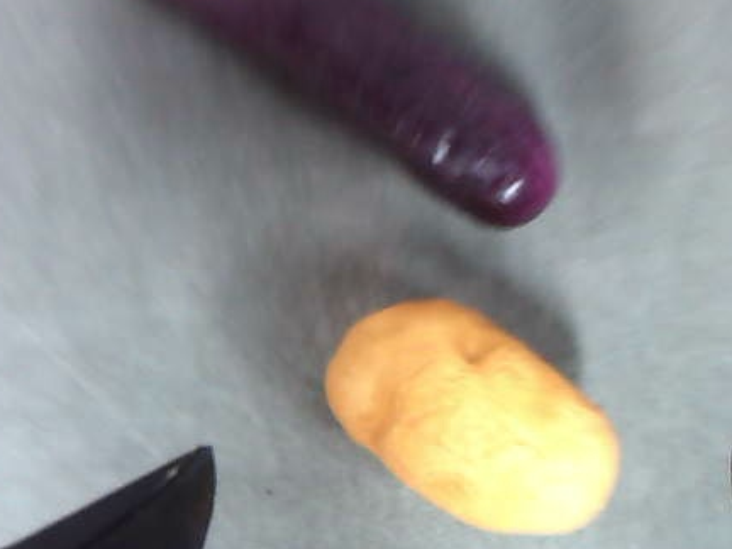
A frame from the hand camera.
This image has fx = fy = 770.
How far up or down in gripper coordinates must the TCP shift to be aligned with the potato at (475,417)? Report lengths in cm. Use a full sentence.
The up/down offset of the potato at (475,417) from the tool axis, in the gripper's own frame, is 3.1 cm down.

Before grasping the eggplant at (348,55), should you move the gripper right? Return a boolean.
False

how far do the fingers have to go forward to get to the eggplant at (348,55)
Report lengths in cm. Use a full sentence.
The approach-axis offset between the TCP and the eggplant at (348,55) is 12.2 cm.

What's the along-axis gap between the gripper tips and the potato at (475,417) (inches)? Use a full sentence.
To be level with the potato at (475,417), the gripper must still advance 2.9 in.

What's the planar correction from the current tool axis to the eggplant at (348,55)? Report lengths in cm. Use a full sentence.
To center the eggplant at (348,55) on the tool axis, the gripper moves 3.8 cm left and 6.3 cm up.

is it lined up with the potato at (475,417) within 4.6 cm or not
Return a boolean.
True

